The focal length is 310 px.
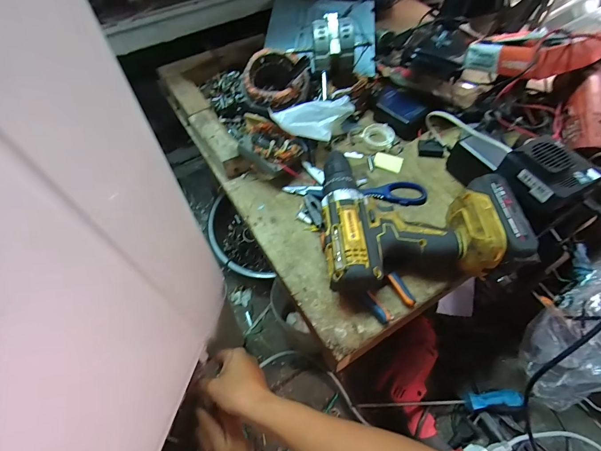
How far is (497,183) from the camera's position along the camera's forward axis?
0.364 m

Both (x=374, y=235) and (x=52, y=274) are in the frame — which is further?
(x=374, y=235)

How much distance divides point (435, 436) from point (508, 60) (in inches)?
23.82

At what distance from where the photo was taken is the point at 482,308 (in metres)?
0.634

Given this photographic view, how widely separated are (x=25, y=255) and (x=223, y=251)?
0.563 meters

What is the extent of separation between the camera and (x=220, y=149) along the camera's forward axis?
46.2 centimetres

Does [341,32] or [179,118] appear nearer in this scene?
[341,32]

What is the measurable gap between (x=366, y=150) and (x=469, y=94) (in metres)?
0.241

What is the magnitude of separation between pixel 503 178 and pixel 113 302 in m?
0.411

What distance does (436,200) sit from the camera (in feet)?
1.478

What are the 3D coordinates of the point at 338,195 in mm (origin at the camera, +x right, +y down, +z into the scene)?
(45, -35, 372)

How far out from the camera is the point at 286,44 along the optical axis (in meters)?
0.595

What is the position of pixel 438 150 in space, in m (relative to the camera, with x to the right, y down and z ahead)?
(0.213, -0.116, 0.486)

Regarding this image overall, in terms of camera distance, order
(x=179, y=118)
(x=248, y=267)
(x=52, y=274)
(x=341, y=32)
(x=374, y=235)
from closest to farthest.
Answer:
(x=52, y=274) → (x=374, y=235) → (x=341, y=32) → (x=179, y=118) → (x=248, y=267)

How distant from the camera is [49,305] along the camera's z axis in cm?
16.3

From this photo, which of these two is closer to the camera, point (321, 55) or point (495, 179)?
point (495, 179)

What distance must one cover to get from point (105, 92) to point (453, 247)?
339 millimetres

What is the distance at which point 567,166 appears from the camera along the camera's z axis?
0.338m

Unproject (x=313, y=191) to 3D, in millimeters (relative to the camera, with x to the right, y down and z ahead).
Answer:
(18, -47, 444)

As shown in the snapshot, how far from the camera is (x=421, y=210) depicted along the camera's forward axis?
0.439 metres

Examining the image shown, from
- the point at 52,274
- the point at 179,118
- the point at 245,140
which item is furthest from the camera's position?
the point at 179,118

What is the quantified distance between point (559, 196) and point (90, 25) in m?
0.422

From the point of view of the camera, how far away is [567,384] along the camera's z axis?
1.688ft
